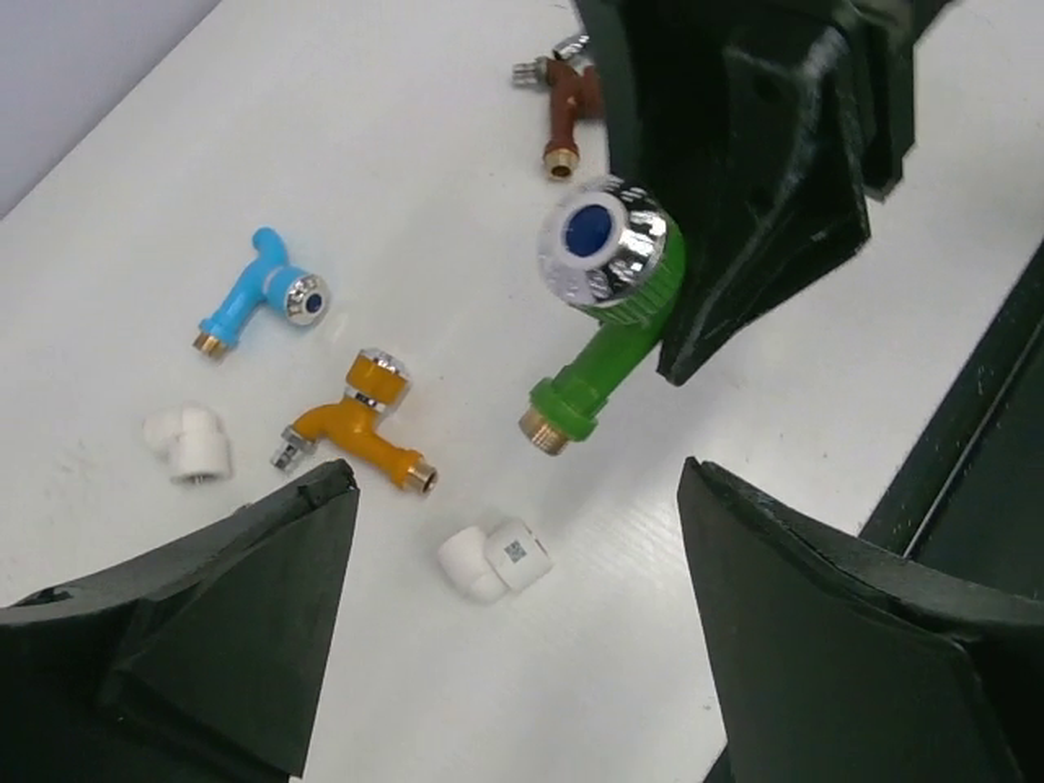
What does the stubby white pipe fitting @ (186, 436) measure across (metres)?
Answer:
about 0.046m
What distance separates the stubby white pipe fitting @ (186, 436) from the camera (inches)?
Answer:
about 16.8in
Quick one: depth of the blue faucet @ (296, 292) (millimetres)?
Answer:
about 448mm
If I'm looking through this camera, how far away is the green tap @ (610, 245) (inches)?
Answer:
about 6.7in
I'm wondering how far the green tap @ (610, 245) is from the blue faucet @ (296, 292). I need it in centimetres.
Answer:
about 33.6cm
